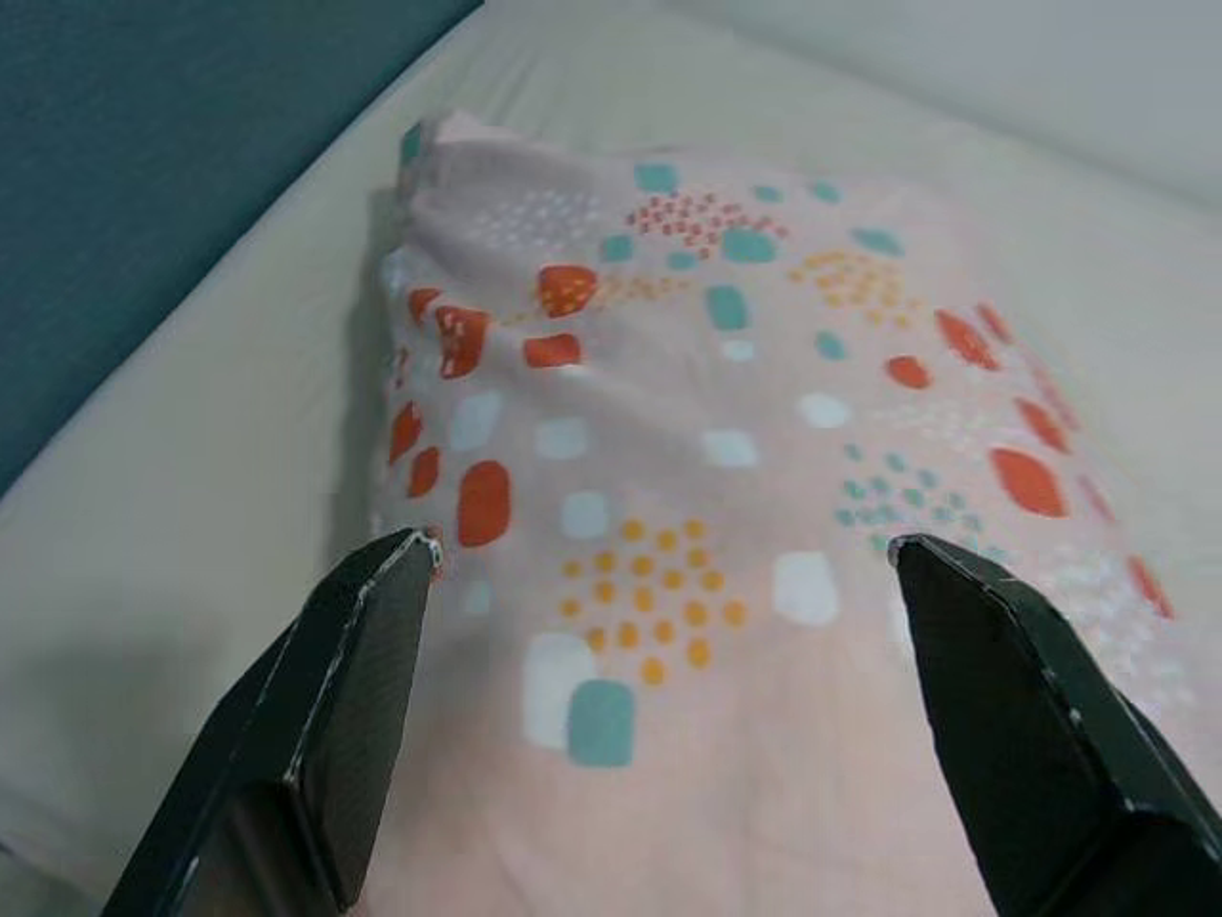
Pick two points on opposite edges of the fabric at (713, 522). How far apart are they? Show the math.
Actual size ≈ 27.5 cm
Edges: (380, 513), (1119, 534)
Apparent size = sqrt((1119 - 380)^2 + (534 - 513)^2) = 739 px
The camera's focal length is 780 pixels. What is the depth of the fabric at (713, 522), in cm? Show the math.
Depth = focal length * actual size / apparent size = 780 * 27.5 / 739 = 29.0 cm
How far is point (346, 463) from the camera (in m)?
0.41
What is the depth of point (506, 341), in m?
0.31
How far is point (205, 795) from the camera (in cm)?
6.5
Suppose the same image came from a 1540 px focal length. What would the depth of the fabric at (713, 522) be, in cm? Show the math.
Depth = focal length * actual size / apparent size = 1540 * 27.5 / 739 = 57.3 cm
